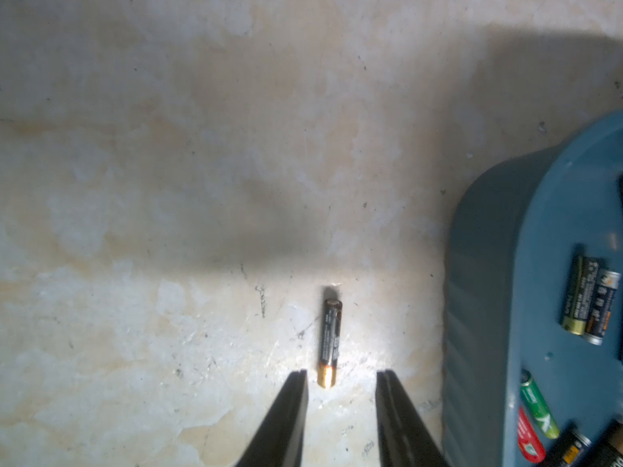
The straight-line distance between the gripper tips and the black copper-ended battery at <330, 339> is 0.045 m.
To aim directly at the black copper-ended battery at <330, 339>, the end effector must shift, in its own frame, down.
